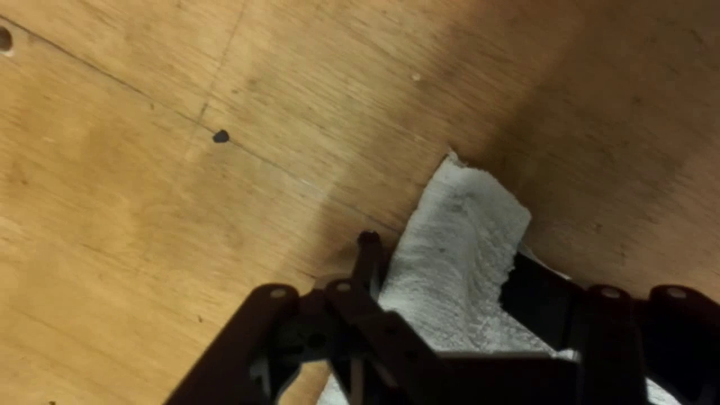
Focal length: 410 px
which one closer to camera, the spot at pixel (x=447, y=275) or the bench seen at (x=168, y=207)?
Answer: spot at pixel (x=447, y=275)
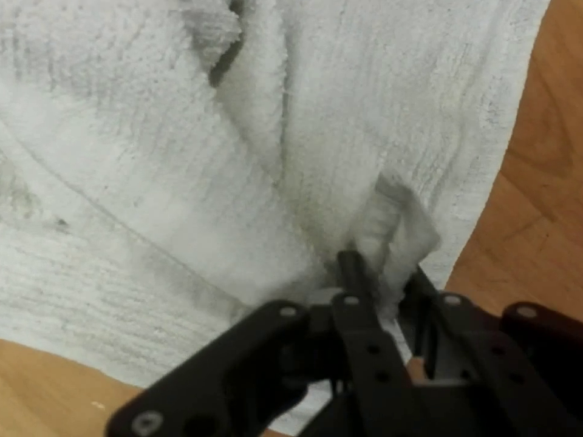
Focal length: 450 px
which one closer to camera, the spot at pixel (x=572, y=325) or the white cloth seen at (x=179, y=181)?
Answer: spot at pixel (x=572, y=325)
